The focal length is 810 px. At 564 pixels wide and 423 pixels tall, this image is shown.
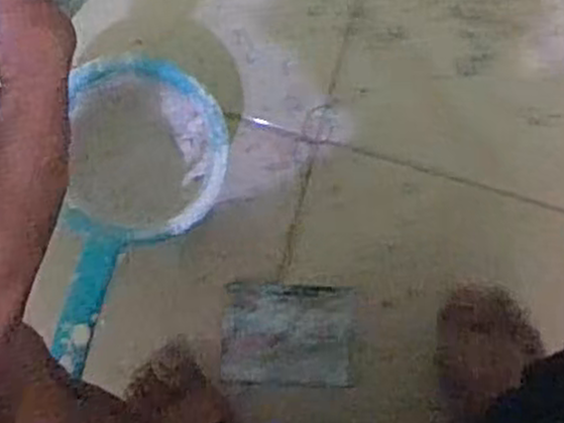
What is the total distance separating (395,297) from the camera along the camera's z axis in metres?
0.751

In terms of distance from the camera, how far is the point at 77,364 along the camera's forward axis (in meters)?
0.614

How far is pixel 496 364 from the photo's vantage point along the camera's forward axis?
72.4 cm

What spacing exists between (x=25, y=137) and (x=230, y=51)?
0.508 meters

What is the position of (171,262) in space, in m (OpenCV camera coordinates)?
(-0.100, 0.046, 0.738)

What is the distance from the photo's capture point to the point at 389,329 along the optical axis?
74.9 cm

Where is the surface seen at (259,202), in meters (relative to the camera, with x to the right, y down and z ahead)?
(-0.021, -0.008, 0.758)

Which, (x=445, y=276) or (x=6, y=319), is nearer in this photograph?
(x=6, y=319)

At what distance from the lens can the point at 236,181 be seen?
2.472 ft

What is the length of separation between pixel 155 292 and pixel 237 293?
0.075 meters

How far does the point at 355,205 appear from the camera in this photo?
75.8 centimetres

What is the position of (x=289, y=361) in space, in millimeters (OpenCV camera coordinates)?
(7, 137, 750)

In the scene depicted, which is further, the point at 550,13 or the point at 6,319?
the point at 550,13

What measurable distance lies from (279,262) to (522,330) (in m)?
0.227

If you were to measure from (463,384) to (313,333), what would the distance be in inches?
5.61

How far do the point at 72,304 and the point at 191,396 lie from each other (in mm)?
173

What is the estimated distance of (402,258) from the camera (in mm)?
752

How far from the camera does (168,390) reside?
73.0 cm

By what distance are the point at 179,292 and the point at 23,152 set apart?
0.498 metres

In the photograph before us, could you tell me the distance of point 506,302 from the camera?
72.7cm

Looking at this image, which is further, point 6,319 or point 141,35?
point 141,35
